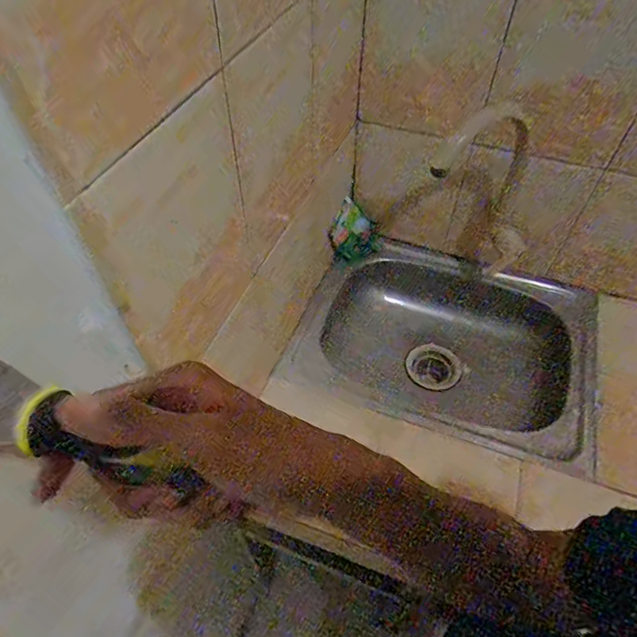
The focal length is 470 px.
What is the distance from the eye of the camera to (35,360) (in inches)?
12.03

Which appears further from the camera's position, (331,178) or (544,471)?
(331,178)

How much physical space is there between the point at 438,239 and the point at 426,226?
0.129 ft

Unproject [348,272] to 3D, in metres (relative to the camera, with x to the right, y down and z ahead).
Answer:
(0.061, -0.092, 0.947)

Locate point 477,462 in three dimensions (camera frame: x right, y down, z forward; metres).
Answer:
(0.234, 0.211, 0.687)

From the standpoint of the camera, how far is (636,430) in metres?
0.63

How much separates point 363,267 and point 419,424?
346 millimetres

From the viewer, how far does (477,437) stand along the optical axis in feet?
2.28

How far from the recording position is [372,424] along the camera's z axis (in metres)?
0.73

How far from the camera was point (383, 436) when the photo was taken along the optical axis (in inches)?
28.94

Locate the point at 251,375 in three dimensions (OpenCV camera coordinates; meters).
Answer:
(-0.107, 0.092, 0.753)

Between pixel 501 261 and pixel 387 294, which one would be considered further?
pixel 387 294

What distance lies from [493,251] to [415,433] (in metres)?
0.35

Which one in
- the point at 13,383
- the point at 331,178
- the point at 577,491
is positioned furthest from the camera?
the point at 331,178

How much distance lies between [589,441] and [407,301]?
0.41 m

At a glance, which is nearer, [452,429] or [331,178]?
[452,429]

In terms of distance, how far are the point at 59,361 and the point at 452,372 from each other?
0.72 metres

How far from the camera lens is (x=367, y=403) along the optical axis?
73.1 centimetres

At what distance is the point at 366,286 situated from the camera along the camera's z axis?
949 millimetres

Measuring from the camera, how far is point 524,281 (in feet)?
2.88

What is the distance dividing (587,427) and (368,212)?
0.49m

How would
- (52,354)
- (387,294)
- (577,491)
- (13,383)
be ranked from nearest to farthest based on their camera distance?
(13,383) < (52,354) < (577,491) < (387,294)

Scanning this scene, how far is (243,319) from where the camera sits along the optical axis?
0.74 meters
